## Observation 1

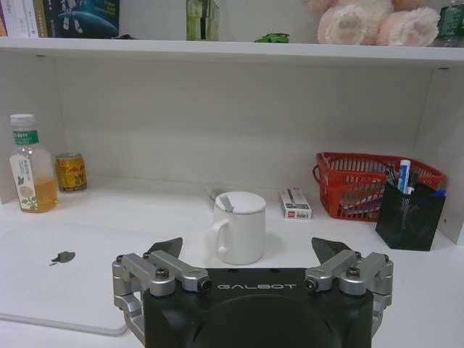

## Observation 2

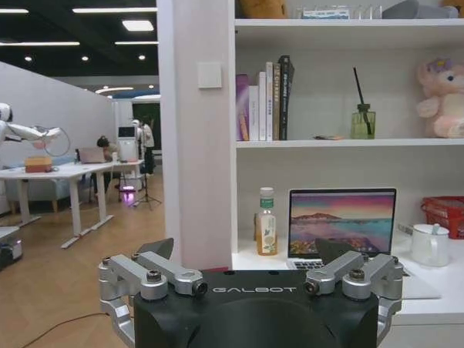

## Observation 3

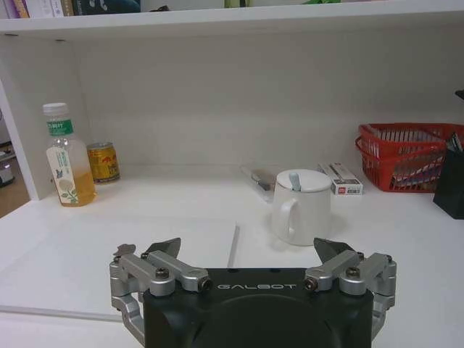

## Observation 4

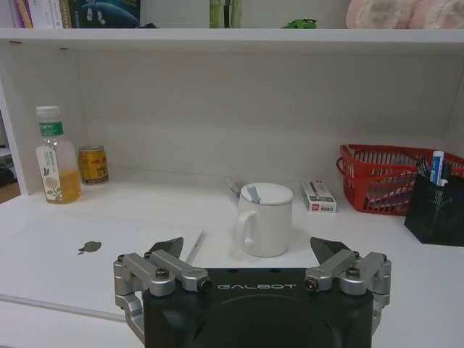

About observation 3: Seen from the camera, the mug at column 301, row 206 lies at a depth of 0.417 meters.
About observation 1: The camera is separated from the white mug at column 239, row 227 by 0.443 meters.
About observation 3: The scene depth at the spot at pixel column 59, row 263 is 0.400 meters.
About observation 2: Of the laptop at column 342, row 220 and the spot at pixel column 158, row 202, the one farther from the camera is the spot at pixel column 158, row 202.
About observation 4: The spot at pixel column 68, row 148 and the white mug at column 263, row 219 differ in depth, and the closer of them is the white mug at column 263, row 219.
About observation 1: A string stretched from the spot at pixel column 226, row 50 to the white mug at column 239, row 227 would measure 0.297 meters.
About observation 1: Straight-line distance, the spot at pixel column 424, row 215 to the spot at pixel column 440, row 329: 0.208 meters.
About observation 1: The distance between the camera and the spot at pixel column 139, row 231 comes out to 0.528 meters.
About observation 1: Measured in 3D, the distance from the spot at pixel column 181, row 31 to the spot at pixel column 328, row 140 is 0.464 meters.
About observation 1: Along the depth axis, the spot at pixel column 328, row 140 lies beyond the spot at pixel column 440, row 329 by 0.391 meters.
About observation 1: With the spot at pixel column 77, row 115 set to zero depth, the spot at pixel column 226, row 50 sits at -0.318 meters.
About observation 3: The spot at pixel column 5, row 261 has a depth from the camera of 0.428 meters.
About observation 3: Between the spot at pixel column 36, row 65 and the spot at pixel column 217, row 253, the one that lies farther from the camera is the spot at pixel column 36, row 65.
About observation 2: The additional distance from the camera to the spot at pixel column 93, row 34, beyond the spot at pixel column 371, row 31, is 5.050 meters.
